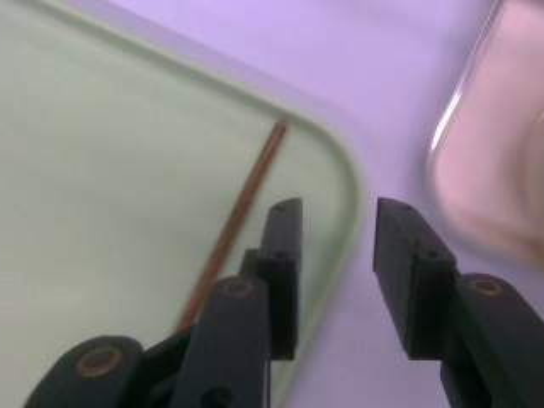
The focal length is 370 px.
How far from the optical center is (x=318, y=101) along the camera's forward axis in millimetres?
146

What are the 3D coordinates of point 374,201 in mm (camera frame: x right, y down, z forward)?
(42, -1, 148)

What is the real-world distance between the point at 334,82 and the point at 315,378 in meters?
0.124

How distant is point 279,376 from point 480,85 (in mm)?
146

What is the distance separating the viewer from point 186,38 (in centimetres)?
14.9

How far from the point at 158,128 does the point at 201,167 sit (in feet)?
0.076

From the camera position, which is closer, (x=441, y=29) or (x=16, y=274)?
(x=441, y=29)

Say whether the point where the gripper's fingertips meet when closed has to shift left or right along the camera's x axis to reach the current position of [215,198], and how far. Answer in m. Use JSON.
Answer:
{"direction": "left", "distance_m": 0.042}

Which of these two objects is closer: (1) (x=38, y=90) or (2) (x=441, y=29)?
(2) (x=441, y=29)

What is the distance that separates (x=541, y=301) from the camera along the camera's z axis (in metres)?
0.146

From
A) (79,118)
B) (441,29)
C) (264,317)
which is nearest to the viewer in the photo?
(264,317)

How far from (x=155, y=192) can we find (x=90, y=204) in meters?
0.029

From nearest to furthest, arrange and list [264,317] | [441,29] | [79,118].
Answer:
[264,317], [441,29], [79,118]

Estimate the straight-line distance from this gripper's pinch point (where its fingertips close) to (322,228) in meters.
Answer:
0.037

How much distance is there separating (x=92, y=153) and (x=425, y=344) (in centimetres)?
14.4

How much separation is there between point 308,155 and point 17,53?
0.123 meters

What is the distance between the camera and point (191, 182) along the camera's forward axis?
15.4cm

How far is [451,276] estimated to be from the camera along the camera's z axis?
6.7 centimetres

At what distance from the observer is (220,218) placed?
155 mm

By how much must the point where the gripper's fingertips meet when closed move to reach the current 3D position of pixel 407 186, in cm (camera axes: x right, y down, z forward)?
(3.6, -1.4, 3.5)

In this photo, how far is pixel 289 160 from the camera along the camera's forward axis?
147 millimetres

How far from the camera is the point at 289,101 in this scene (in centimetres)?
14.7

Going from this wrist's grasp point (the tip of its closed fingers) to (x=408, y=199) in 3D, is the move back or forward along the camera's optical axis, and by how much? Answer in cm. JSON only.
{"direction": "forward", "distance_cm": 3.6}

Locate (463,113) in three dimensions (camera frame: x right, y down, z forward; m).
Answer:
(0.076, -0.036, 0.139)

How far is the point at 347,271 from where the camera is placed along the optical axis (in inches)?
5.92

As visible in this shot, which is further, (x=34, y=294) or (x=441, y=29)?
(x=34, y=294)

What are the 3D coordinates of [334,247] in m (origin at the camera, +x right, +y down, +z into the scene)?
(0.025, 0.018, 0.148)
